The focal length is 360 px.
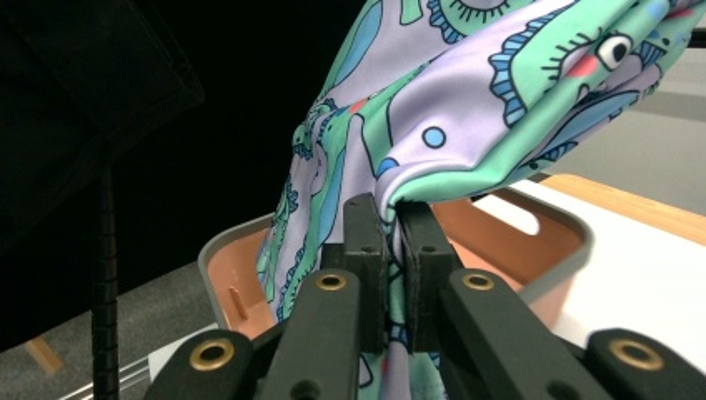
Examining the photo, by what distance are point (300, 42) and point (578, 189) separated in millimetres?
985

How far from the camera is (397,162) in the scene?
0.318 ft

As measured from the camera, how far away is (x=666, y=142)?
46.41 inches

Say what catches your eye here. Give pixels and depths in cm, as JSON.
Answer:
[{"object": "tub", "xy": [550, 229], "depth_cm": 30.0}, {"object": "fabric", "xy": [465, 107], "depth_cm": 9.5}]

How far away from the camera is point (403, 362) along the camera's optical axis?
0.084 metres

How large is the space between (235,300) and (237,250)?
0.043 m

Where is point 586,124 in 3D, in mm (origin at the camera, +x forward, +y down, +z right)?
(102, -21, 67)

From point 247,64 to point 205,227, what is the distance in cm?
57.8

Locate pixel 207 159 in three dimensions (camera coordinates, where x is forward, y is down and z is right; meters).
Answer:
(1.191, -0.133, -0.478)

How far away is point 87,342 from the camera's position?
1.147 m

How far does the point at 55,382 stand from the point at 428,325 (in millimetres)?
1385

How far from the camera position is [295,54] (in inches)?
47.52

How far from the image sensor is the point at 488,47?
0.094 meters

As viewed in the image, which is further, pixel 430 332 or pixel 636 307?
pixel 636 307

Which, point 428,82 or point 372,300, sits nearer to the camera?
point 372,300

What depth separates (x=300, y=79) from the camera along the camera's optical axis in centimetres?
125.1

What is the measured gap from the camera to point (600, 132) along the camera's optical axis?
1.328m

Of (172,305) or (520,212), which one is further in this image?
(172,305)
